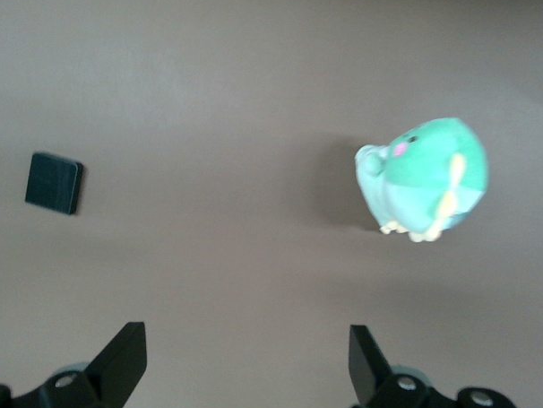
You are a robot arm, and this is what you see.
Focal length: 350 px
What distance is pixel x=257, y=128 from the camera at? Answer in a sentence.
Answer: The z-distance from the camera to pixel x=257, y=128 is 51.9 cm.
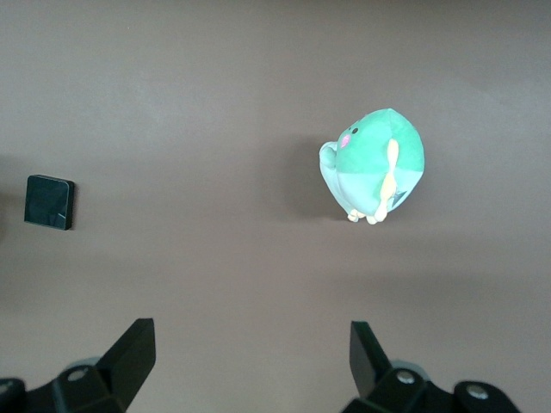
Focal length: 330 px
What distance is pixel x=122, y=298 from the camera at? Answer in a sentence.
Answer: The z-distance from the camera to pixel x=122, y=298 is 59.2 cm.
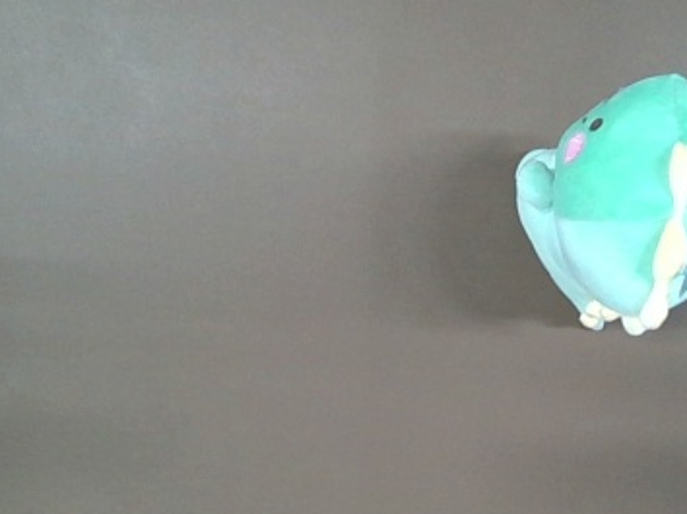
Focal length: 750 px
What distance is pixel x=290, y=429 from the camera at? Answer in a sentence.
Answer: The z-distance from the camera to pixel x=290, y=429 is 57.8 cm.
